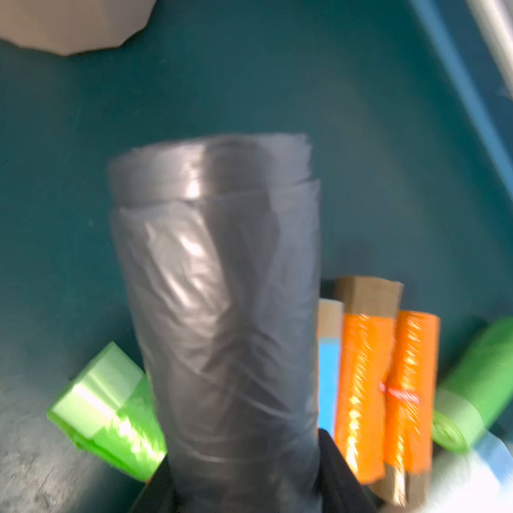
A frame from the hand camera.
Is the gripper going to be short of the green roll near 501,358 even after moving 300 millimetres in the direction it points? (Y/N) N
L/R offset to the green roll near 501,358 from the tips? right by 237 millimetres
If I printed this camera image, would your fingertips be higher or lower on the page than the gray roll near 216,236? lower
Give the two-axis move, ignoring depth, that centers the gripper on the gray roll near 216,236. left by 6 millimetres, up by 70 millimetres
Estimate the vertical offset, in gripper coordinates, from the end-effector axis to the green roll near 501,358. down by 98 millimetres
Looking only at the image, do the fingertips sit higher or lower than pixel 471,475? higher
